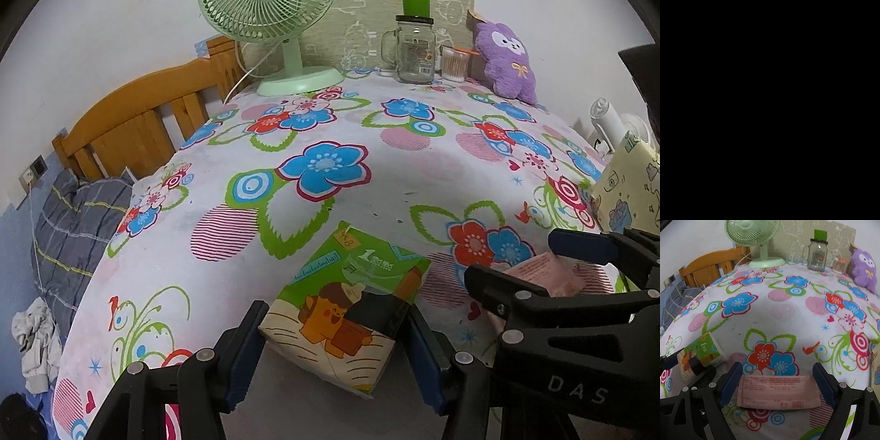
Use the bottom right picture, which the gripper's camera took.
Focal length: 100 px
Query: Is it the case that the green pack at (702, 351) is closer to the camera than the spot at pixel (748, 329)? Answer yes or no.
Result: Yes
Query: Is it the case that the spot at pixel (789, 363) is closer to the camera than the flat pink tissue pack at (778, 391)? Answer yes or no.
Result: No
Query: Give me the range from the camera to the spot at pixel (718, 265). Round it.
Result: Roughly 61cm
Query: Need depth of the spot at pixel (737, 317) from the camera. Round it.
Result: Roughly 19cm
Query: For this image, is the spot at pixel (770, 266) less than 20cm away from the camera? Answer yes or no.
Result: No
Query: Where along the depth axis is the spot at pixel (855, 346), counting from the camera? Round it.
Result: Roughly 13cm
